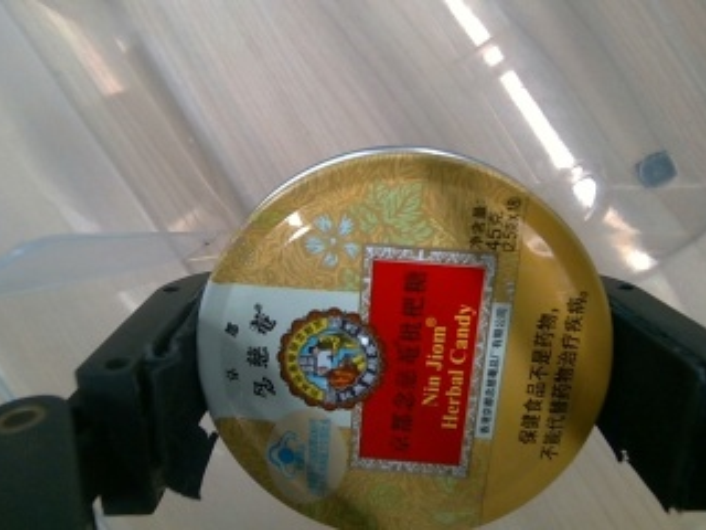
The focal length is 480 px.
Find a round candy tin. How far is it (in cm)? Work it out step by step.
Pixel: (404, 321)
Opposite edges: (199, 338), (610, 338)
Span in pixels = 610 - 199 = 411 px
Physical span ≈ 5.9 cm
Distance from the camera = focal length * physical span / span in pixels = 480 * 5.9 / 411 = 6.9 cm
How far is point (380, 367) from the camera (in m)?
0.068
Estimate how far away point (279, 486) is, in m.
0.073
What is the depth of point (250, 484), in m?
0.170
